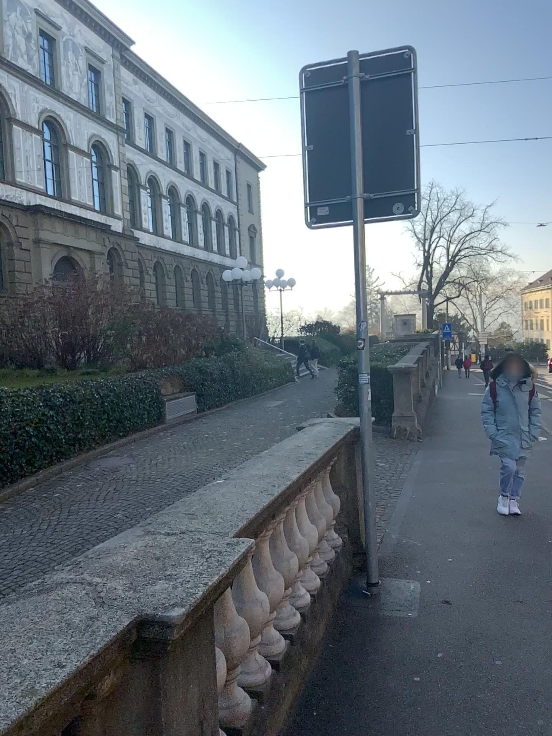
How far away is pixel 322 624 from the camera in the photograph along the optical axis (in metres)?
3.42

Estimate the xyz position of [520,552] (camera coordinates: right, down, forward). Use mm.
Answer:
(1873, 1465, 4660)

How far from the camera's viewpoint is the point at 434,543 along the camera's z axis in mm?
4840

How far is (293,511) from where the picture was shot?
3.06 m

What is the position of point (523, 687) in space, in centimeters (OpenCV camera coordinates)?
(116, 153, 285)

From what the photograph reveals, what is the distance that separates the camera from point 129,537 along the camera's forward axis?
1686mm

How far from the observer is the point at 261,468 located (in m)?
2.68

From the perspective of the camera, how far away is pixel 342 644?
3.26 meters

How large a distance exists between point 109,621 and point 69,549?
48 cm

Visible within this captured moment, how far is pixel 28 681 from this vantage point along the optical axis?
1.00m

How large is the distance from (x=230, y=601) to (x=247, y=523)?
46 cm

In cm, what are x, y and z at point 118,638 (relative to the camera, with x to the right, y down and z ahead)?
(-30, 53, 117)

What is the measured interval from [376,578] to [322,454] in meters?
1.41

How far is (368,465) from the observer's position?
398 cm

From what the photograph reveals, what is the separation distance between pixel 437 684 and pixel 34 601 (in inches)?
90.2

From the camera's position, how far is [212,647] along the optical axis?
176 centimetres
